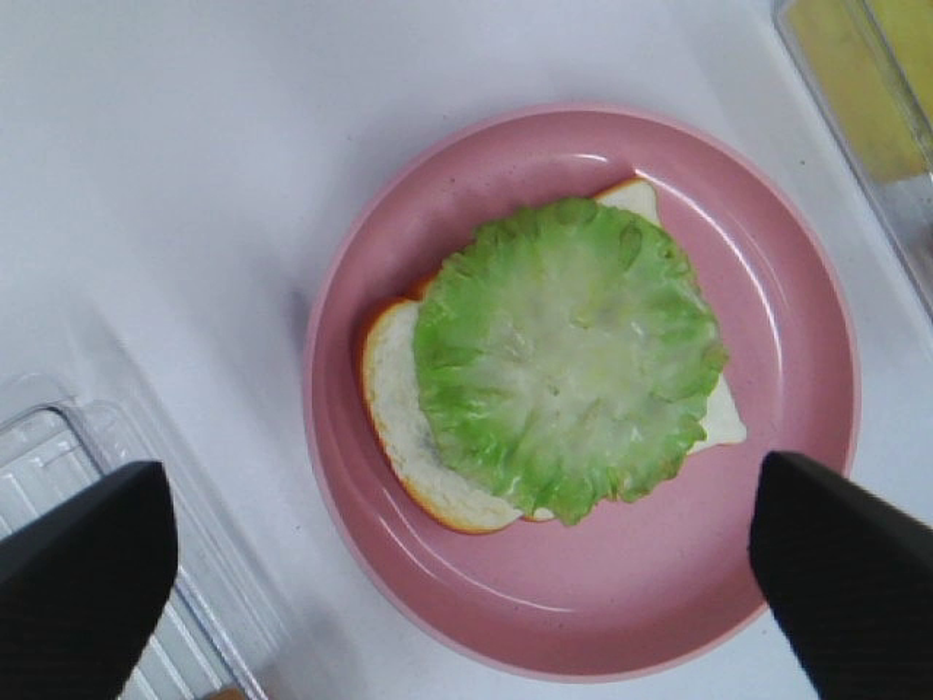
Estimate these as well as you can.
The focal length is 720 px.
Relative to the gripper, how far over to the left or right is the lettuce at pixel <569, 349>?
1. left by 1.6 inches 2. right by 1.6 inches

2. right by 1.6 inches

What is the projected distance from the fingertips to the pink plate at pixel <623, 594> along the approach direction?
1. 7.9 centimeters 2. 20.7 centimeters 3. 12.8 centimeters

3. 12.8 centimeters

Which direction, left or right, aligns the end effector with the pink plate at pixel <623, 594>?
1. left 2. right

2. right

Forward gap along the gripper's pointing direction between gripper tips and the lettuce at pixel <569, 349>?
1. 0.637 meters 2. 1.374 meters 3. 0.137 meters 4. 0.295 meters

3. 0.137 meters

